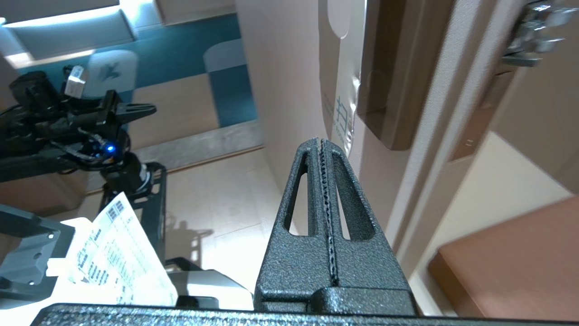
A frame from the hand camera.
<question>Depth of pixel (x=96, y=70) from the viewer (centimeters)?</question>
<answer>244.5 centimeters</answer>
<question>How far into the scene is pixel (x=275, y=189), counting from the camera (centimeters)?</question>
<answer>133.6 centimeters</answer>
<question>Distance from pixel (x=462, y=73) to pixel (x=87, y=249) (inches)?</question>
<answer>17.9 inches</answer>
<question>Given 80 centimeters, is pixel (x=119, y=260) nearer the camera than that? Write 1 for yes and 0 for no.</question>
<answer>1</answer>
